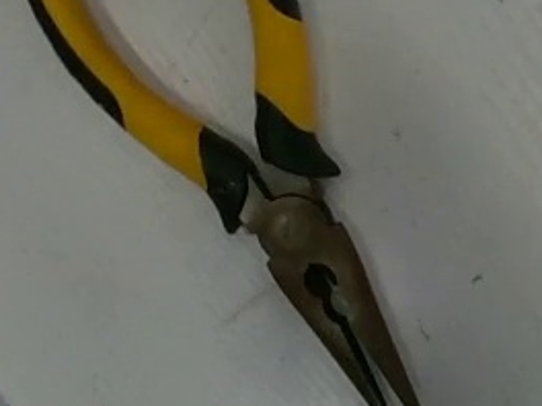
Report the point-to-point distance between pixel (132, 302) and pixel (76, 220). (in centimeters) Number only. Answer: 2.8
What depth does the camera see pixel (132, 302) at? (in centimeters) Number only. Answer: 23.4
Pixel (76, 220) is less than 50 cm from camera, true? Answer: Yes
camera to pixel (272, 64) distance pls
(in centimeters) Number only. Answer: 20.7
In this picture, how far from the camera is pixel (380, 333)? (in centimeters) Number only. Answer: 21.5
